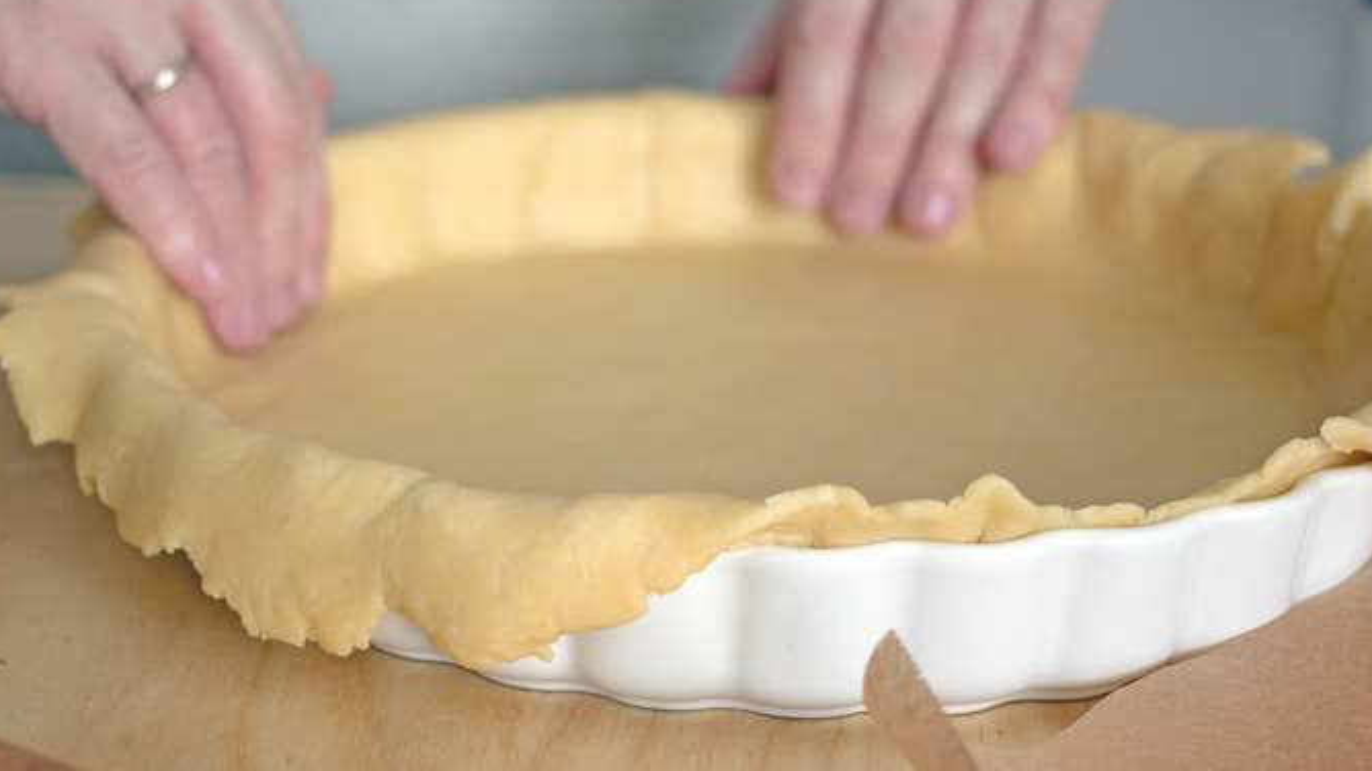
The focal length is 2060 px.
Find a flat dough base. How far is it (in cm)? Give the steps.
Pixel: (788, 376)
Opposite edges: (214, 368), (1313, 384)
Size in pixels = √((1313 - 214)² + (384 - 368)²) = 1099 px
Actual size ≈ 24.0 cm
Depth = focal length · actual size / size in pixels = 2060 · 24.0 / 1099 = 45.0 cm
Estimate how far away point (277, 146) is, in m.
0.45
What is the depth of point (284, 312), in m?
0.47
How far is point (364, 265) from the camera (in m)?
0.52
